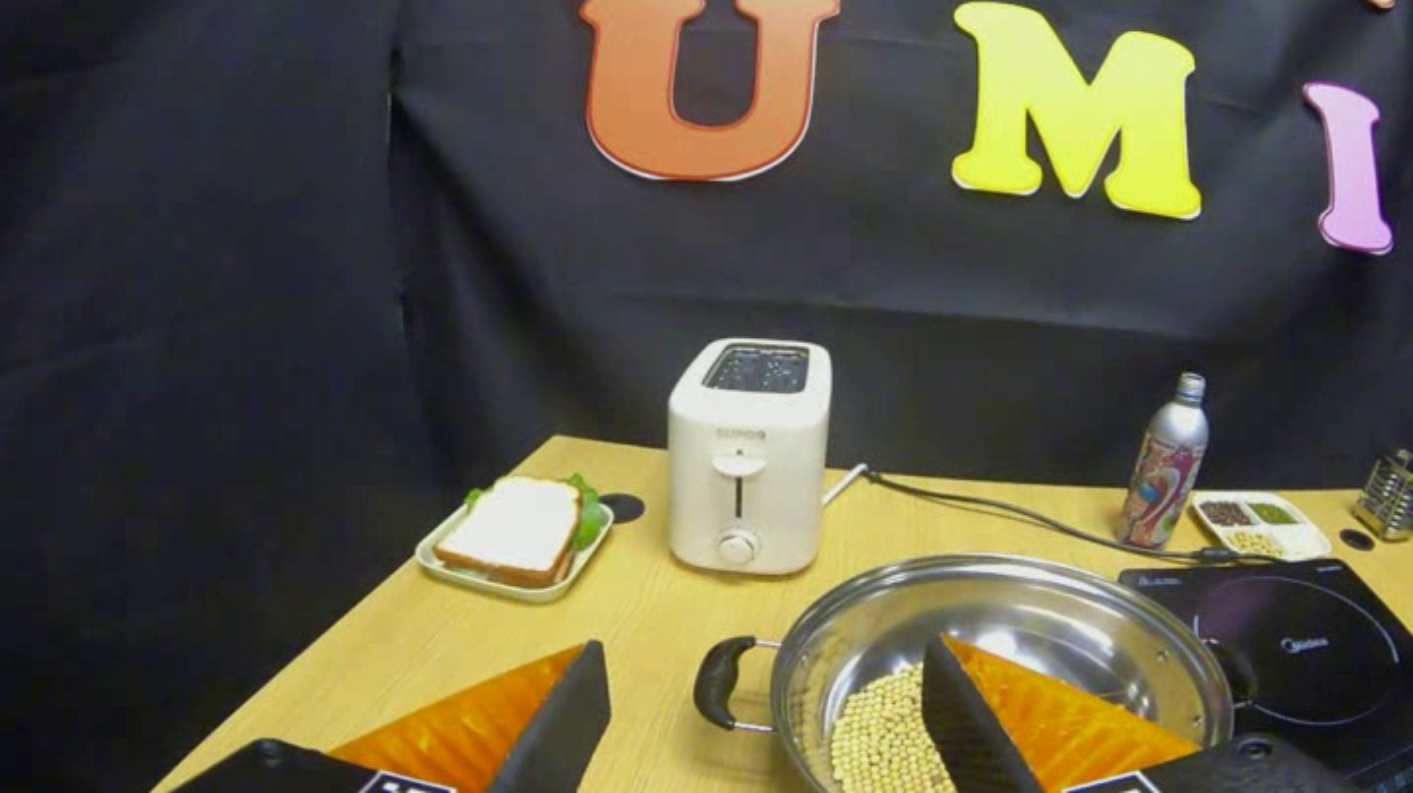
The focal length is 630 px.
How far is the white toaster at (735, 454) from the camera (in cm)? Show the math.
True span ≈ 11.0 cm
Edge pixels: (670, 449), (823, 461)
Span in the image = √((823 - 670)² + (461 - 449)²) = 153 px
Distance from the camera = focal length × true span / span in the image = 630 × 11.0 / 153 = 45.3 cm
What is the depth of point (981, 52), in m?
0.616
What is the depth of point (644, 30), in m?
0.611
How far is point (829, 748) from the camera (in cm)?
29.2
